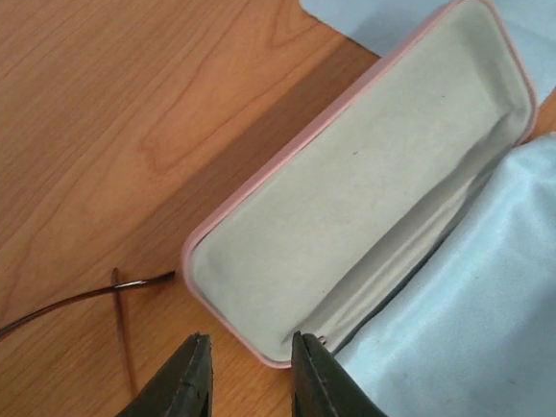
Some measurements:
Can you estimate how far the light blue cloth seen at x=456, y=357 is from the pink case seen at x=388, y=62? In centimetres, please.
That's roughly 11.4 centimetres.
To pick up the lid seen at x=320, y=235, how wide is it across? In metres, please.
0.072 metres, roughly.
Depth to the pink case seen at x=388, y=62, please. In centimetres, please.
The depth is 14.3 centimetres.
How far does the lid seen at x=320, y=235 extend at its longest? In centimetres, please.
16.5 centimetres end to end.
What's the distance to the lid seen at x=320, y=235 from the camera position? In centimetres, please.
Close to 15.8 centimetres.
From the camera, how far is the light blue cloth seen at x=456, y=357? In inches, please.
Close to 5.4 inches.
